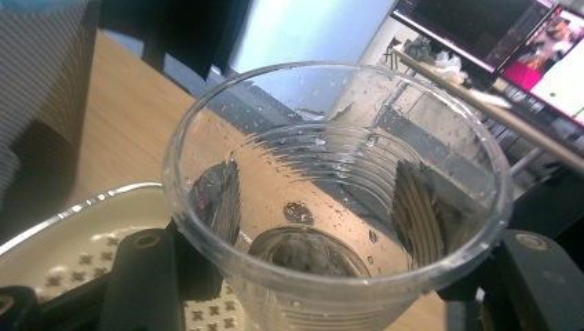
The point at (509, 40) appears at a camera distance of 5 feet.
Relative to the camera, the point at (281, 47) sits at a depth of 6 feet.
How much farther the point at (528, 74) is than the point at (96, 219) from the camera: 4 feet.
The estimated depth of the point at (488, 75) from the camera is 5 feet.
